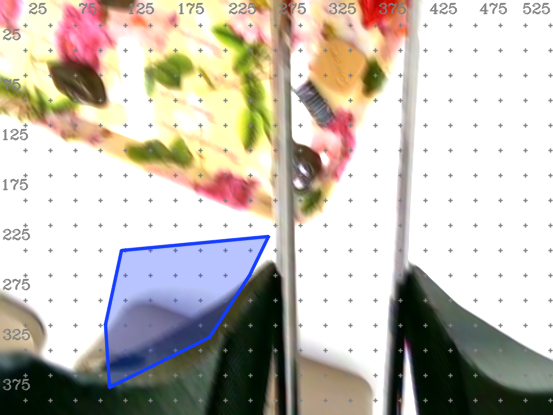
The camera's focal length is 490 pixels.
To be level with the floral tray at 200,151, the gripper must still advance 12.3 centimeters.
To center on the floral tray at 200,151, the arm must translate left.
